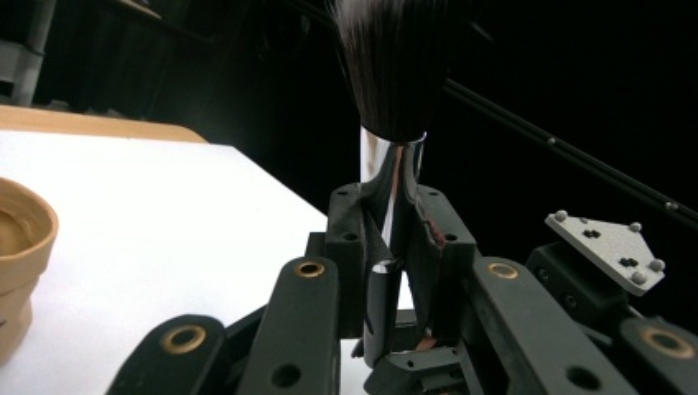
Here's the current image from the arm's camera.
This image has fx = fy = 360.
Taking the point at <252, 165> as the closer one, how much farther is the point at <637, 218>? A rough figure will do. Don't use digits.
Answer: Three hundred eighty-seven millimetres.
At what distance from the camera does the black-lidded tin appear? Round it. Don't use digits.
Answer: Black-lidded tin not found.
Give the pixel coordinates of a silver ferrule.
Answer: <394, 176>
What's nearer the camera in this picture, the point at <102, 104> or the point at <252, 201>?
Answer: The point at <252, 201>.
